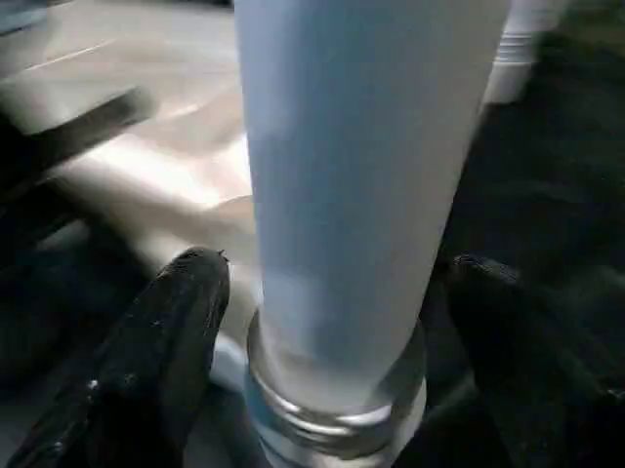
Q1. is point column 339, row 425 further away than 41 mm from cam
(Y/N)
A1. Y

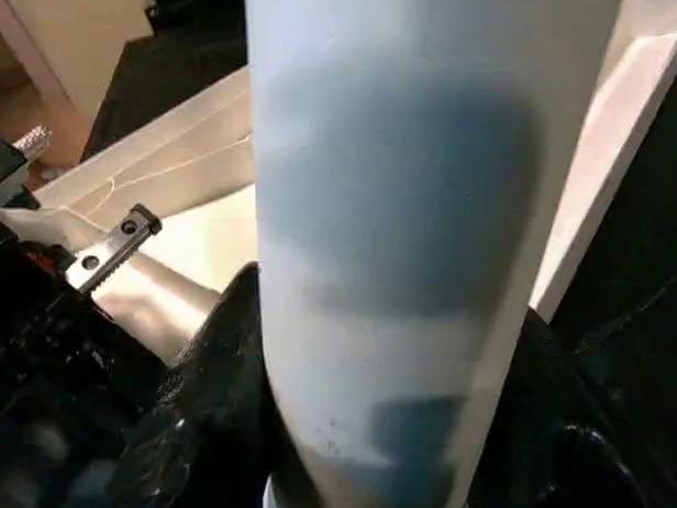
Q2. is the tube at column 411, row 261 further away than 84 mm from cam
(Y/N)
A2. N

